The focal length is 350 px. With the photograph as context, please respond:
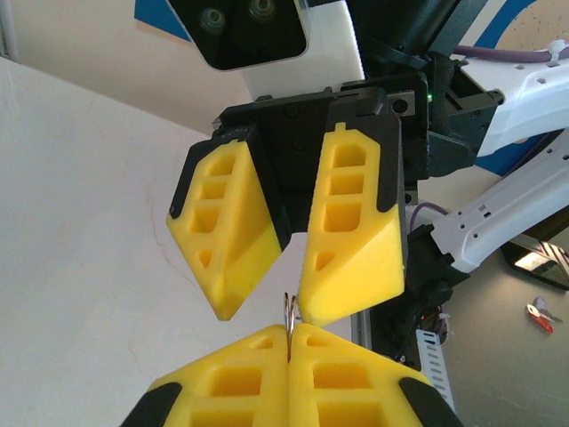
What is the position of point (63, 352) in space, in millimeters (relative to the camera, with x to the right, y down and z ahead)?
(-219, 138, 342)

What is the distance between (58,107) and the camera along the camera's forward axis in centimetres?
56.4

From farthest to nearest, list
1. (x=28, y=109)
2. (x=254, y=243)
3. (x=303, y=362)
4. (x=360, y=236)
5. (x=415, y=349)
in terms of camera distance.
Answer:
(x=28, y=109), (x=415, y=349), (x=254, y=243), (x=360, y=236), (x=303, y=362)

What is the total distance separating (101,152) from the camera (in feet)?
1.75

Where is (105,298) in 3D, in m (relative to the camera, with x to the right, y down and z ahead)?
(-0.203, 0.096, 0.392)

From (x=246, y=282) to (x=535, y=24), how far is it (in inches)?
25.97

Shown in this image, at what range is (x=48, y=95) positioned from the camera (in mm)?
575

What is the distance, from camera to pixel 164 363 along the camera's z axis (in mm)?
369

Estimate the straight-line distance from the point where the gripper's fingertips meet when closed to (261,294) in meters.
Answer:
0.39

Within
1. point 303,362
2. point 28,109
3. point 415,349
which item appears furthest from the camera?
point 28,109

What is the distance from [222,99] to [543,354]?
735 millimetres

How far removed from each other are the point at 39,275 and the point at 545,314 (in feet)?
2.73

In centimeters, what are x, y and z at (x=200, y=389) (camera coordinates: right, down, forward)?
(-1.5, 3.1, 6.2)

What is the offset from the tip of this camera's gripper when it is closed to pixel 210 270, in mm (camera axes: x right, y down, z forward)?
(-24, -17, 13)

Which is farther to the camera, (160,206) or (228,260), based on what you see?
(160,206)

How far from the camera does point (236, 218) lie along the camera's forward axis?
118 millimetres

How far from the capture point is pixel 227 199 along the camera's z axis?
0.12m

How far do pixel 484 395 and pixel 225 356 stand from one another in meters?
0.57

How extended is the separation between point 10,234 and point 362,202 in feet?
1.49

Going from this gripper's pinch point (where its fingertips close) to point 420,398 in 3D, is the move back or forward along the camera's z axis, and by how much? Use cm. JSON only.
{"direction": "back", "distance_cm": 3.6}

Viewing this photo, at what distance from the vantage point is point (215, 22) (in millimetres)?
123

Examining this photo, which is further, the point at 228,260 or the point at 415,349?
the point at 415,349

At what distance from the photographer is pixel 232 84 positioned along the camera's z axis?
65.5 centimetres

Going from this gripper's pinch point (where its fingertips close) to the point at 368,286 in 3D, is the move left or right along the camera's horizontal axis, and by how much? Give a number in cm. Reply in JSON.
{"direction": "right", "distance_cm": 2.2}

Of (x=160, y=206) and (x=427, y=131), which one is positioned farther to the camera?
(x=160, y=206)

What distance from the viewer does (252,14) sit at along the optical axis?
0.12 metres

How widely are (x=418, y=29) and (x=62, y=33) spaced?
0.69m
